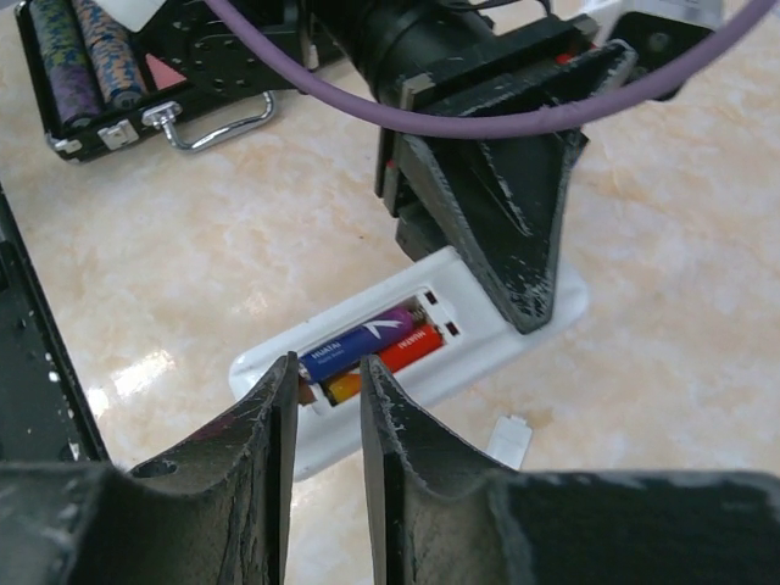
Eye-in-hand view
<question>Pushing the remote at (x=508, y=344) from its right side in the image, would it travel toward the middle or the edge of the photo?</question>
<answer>the middle</answer>
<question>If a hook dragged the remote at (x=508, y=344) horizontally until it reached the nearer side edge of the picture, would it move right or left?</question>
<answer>right</answer>
